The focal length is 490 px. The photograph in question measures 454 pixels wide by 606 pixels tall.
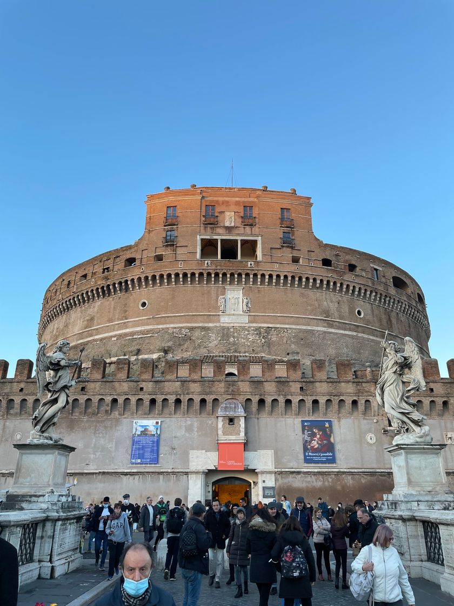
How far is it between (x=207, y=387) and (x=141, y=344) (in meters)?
9.27

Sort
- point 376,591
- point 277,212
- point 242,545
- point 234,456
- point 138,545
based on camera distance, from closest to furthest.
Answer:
point 138,545 → point 376,591 → point 242,545 → point 234,456 → point 277,212

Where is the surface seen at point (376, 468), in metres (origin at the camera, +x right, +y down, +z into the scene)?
(6.85, 7.57, 22.23)

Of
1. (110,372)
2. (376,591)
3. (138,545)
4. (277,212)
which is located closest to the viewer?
(138,545)

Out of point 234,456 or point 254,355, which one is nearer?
point 234,456

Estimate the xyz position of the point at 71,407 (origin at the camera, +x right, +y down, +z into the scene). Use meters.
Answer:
(-7.47, 5.00, 23.33)

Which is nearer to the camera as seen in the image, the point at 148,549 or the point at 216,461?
the point at 148,549

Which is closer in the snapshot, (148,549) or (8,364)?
(148,549)

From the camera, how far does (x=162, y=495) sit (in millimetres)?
21719

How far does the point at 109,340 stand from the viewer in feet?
107

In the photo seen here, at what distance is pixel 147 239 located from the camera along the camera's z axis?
34469 millimetres

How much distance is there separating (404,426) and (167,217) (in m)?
28.4

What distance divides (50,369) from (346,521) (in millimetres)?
5548

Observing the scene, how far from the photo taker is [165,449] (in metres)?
22.3

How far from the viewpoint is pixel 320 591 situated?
23.6ft

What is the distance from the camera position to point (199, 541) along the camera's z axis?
5.54 metres

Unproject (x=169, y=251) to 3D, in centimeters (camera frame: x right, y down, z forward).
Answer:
(-396, -351, 3334)

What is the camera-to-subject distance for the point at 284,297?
3234cm

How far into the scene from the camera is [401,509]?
7336mm

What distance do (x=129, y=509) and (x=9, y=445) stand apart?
52.3 ft

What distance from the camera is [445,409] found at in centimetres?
2388

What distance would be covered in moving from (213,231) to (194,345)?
8444mm

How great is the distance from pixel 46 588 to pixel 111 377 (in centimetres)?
1931
